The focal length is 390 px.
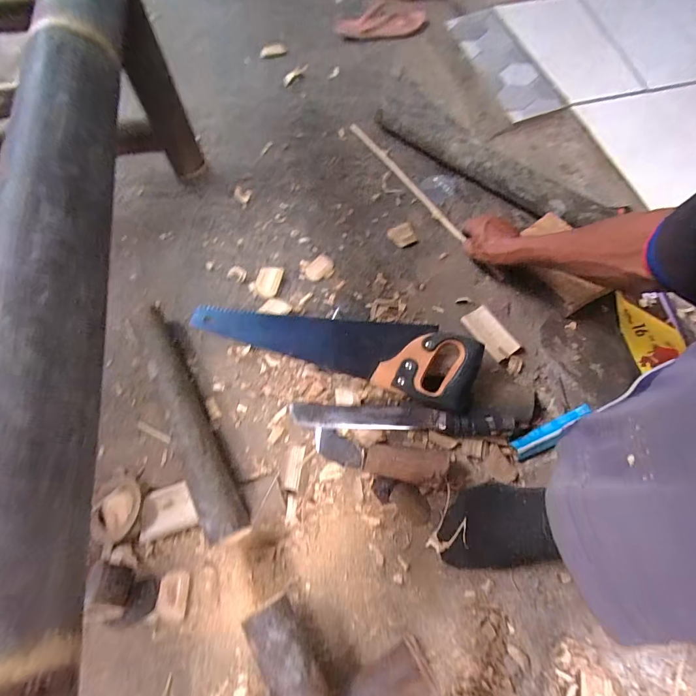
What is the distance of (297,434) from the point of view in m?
0.591

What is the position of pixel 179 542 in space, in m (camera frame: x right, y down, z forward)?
(-0.225, 0.260, 0.526)

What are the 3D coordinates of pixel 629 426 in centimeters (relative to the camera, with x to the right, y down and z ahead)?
(13.5, 3.8, 18.9)

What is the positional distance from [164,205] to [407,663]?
81.8 centimetres

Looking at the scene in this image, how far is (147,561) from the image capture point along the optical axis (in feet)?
1.664

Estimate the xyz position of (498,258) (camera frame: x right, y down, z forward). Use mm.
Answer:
(238, -142, 619)

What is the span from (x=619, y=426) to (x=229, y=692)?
52.4 centimetres

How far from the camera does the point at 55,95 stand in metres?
0.316

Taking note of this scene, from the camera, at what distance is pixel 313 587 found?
0.508 m

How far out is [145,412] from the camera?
600 mm

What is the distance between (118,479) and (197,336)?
23.8 centimetres

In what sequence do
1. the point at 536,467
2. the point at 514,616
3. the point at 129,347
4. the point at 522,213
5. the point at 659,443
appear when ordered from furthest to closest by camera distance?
the point at 522,213 → the point at 129,347 → the point at 536,467 → the point at 514,616 → the point at 659,443

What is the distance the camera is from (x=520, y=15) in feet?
3.160

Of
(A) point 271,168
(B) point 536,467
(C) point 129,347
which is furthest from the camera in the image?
(A) point 271,168

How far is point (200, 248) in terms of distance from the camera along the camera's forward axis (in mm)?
730

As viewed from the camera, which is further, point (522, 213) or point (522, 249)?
point (522, 213)

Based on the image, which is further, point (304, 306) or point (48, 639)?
point (304, 306)

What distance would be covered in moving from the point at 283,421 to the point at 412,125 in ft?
2.207

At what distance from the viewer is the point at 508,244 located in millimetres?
596

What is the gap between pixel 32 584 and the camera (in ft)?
0.626

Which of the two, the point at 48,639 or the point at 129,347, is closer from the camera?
the point at 48,639

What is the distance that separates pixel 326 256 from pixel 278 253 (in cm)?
9.0

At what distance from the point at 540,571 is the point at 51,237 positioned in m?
0.632
